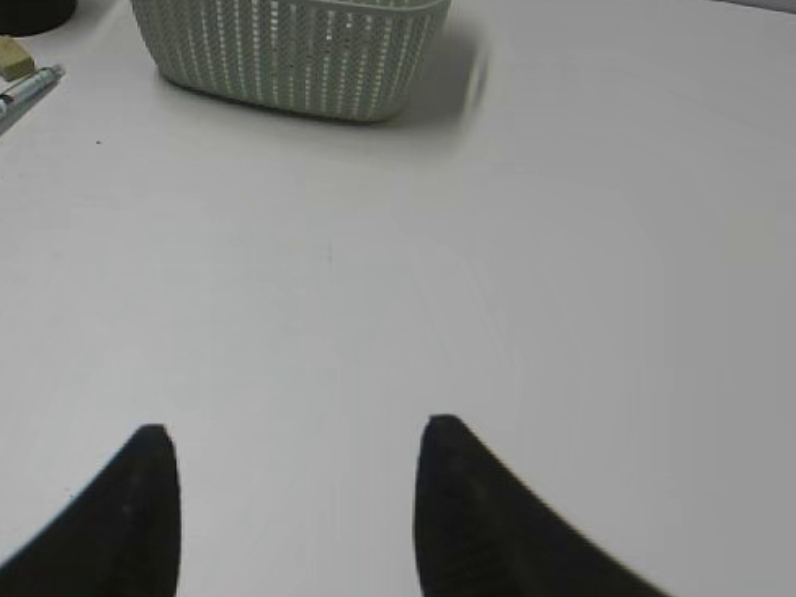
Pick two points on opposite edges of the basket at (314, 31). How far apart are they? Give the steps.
Physical span ~ 18.6 cm
Edges: (143, 35), (435, 35)
Span in pixels = 435 - 143 = 292 px
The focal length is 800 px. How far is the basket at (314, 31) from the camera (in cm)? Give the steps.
Distance = focal length * physical span / span in pixels = 800 * 18.6 / 292 = 51.0 cm
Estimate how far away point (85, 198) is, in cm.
47.7
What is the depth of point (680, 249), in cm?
46.8
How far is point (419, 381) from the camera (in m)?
0.404
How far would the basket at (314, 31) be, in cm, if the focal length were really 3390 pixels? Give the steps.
Distance = focal length * physical span / span in pixels = 3390 * 18.6 / 292 = 215.9 cm
